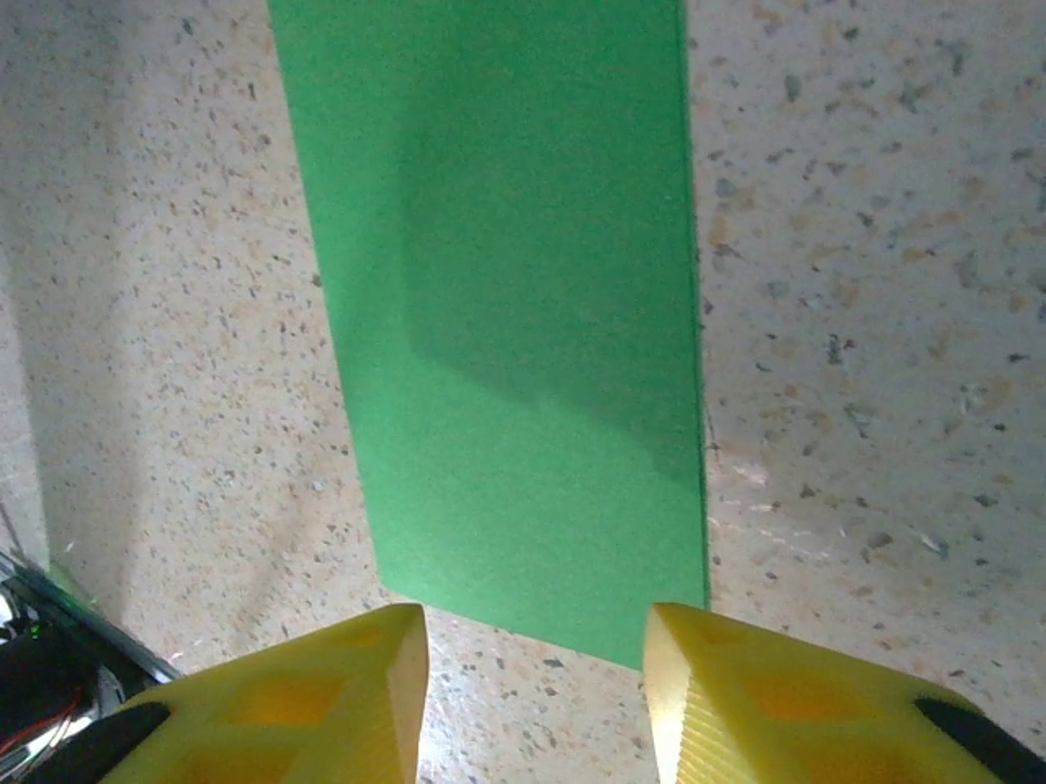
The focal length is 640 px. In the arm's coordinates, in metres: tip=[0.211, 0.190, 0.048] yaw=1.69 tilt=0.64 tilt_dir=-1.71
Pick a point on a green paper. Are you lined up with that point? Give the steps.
Green paper: pixel (496, 147)
Where the gripper would land if lowered vertically: (653, 525)
Error right in the image ≈ -0.035 m
Error up in the image ≈ 0.071 m
Image right, in the arm's axes = (cos(yaw), sin(yaw)) = (cos(1.69), sin(1.69)) = (-0.119, 0.993)
Image up, in the arm's axes = (-sin(yaw), cos(yaw)) = (-0.993, -0.119)
Move = error right × image right + error up × image up = -0.035 × (-0.119, 0.993) + 0.071 × (-0.993, -0.119) = (-0.066, -0.043) m
New position = tip + move = (0.211, 0.190) + (-0.066, -0.043) = (0.145, 0.147) m
Length of the move = √((-0.066)² + (-0.043)²) = 0.079 m
Lined up (within 0.02 m)? 0.079 ≥ 0.02, so no
